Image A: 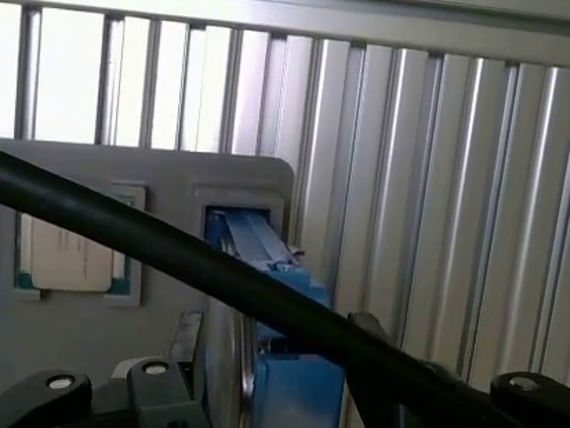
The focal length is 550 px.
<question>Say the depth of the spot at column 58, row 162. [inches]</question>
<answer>9.9</answer>
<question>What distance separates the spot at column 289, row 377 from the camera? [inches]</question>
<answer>4.7</answer>
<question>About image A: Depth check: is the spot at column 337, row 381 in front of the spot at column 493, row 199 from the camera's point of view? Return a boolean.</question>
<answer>true</answer>
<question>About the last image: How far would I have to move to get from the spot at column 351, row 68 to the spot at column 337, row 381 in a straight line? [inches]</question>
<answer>7.5</answer>
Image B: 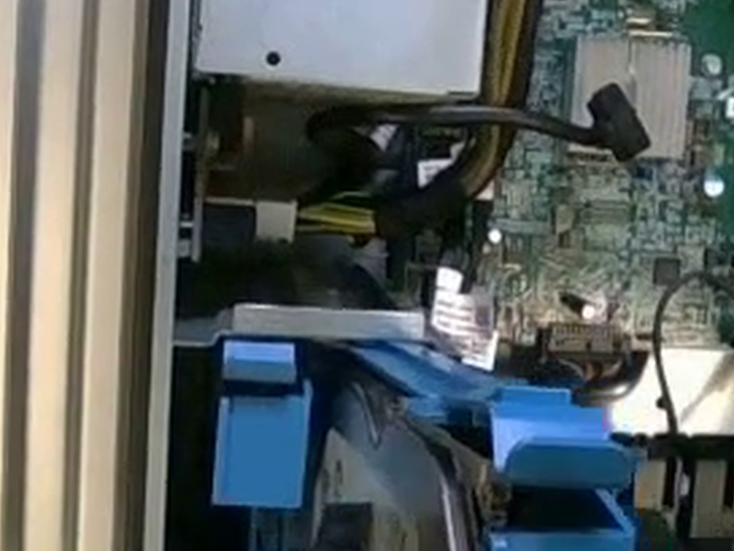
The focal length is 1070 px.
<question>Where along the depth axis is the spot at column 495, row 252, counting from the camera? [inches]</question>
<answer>15.6</answer>
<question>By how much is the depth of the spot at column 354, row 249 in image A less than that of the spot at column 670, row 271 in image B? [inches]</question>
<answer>4.7</answer>
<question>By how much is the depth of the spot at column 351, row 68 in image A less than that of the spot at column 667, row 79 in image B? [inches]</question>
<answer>4.3</answer>
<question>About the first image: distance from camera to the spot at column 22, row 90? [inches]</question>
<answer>9.9</answer>
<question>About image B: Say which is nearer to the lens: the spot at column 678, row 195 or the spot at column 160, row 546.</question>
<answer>spot at column 160, row 546</answer>
